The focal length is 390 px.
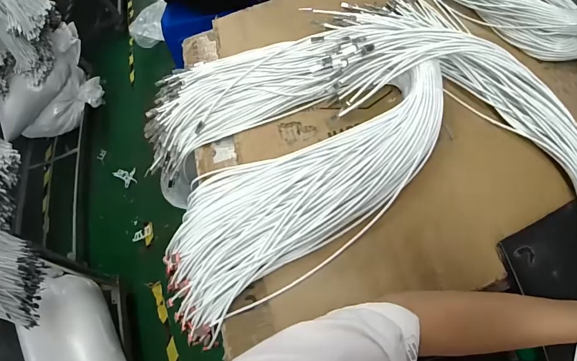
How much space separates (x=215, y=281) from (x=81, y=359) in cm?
90.2

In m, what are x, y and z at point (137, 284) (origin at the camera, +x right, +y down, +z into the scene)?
(-0.575, 0.421, 1.403)

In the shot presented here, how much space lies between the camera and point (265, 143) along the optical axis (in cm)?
56.2

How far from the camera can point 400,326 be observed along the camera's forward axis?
30.9 cm

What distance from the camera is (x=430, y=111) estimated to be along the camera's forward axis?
0.452 meters

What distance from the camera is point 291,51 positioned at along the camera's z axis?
57.2 cm

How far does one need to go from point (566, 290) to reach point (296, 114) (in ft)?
1.450

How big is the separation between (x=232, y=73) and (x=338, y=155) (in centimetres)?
23.8

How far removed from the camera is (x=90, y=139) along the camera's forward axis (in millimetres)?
1882

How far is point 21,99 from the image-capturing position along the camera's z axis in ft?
4.921

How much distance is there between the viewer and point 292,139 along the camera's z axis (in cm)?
55.5

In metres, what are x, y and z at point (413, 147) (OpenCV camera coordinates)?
(0.148, -0.036, 0.446)

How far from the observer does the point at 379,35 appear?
473 mm

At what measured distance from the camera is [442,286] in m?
0.414

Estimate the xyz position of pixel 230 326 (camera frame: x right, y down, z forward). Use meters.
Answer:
(-0.070, 0.184, 0.457)
